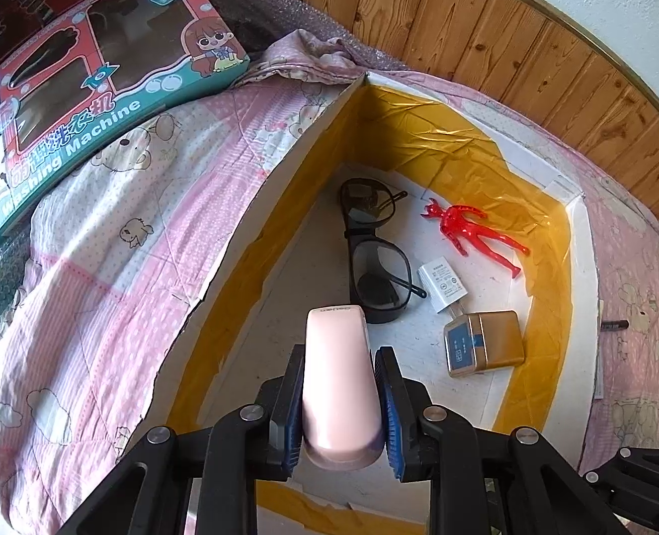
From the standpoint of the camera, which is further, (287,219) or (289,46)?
(289,46)

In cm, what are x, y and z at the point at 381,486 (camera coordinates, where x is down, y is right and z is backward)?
(17.5, 4.0, -19.9)

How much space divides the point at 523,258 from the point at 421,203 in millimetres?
127

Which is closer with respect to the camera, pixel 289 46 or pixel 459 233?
pixel 459 233

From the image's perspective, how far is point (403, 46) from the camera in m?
0.401

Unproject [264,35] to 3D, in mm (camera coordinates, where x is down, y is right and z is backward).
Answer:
(-387, -113, -402)

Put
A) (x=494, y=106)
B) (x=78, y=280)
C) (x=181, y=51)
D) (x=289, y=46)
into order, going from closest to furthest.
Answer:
1. (x=78, y=280)
2. (x=181, y=51)
3. (x=289, y=46)
4. (x=494, y=106)

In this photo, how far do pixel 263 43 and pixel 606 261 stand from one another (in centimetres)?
65.3

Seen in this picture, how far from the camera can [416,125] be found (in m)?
0.243

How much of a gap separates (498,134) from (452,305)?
157mm

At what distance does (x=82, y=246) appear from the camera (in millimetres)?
221

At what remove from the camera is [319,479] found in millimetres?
198

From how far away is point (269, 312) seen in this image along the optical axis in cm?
25.0

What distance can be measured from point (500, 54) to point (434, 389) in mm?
489

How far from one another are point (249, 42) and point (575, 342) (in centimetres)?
56.7

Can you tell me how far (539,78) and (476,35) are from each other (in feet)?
0.411

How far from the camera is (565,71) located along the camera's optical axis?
30.9cm

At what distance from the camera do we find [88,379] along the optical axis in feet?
0.661

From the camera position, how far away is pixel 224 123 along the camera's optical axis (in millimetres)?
319

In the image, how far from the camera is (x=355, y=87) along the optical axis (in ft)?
0.703

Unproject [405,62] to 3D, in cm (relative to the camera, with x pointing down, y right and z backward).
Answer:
(-34.7, 12.4, -42.6)

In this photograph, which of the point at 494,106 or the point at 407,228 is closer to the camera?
the point at 407,228

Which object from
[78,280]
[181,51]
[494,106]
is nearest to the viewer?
[78,280]
